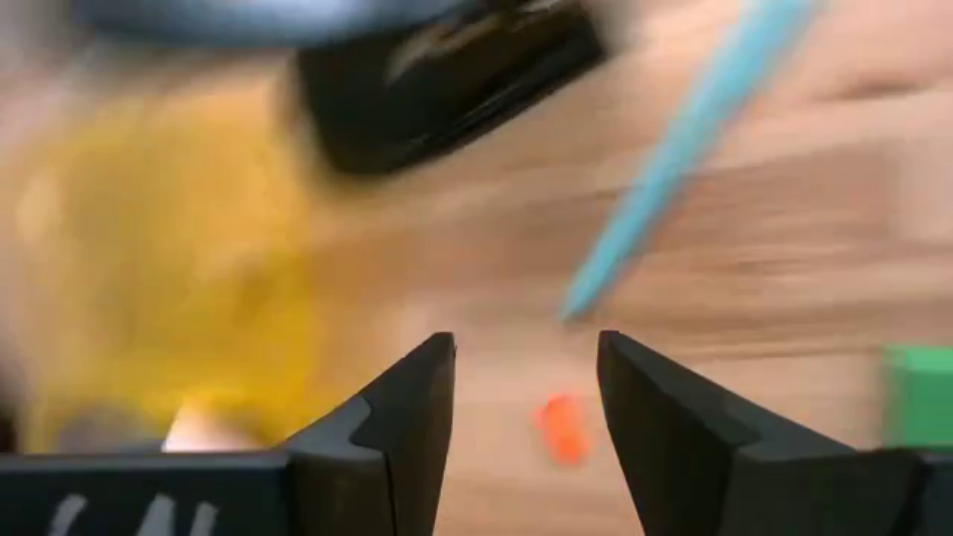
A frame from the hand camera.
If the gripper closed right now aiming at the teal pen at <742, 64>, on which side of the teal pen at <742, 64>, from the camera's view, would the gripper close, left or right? left
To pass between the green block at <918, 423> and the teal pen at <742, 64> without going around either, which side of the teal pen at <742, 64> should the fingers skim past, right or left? right
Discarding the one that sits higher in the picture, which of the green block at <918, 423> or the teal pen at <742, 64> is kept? the green block
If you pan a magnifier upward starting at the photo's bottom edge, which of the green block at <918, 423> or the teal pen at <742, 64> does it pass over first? the green block
